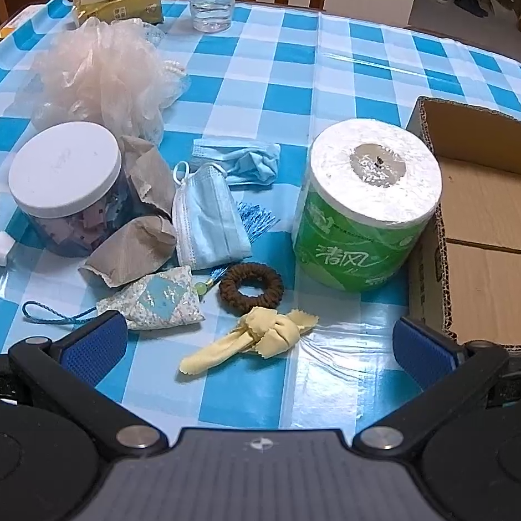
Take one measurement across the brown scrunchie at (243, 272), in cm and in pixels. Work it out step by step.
Actual size ≈ 4.8 cm
Opposite edges: (219, 294), (282, 280)
Size in the image = √((282 - 219)² + (294 - 280)²) = 65 px
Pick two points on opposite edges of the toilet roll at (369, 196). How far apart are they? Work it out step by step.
Actual size ≈ 13.2 cm
Opposite edges: (349, 290), (385, 123)
Size in the image = √((385 - 349)² + (290 - 123)²) = 171 px
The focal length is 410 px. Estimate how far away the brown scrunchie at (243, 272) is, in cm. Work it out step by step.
Depth = focal length × actual size / size in the image = 410 × 4.8 / 65 = 30.3 cm
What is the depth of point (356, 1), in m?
1.908
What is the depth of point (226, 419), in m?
0.258
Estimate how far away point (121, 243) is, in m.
0.300
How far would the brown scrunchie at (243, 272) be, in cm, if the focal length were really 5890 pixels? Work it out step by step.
Depth = focal length × actual size / size in the image = 5890 × 4.8 / 65 = 435.0 cm
